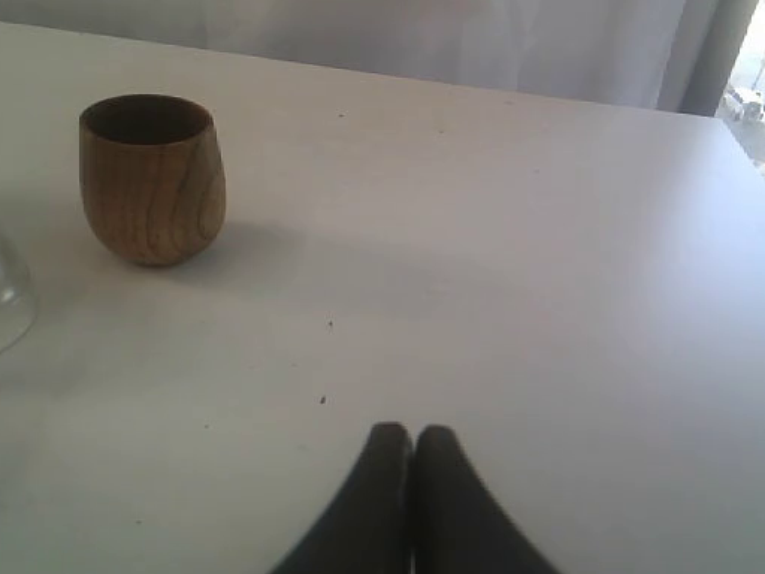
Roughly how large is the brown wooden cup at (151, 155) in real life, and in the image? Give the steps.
Physical size: about 9.6 cm
Opposite edges: (150, 94), (155, 264)
Size in pixels = sqrt((155 - 150)^2 + (264 - 94)^2) = 170 px
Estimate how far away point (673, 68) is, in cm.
77.6
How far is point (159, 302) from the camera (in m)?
0.399
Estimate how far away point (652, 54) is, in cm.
75.0
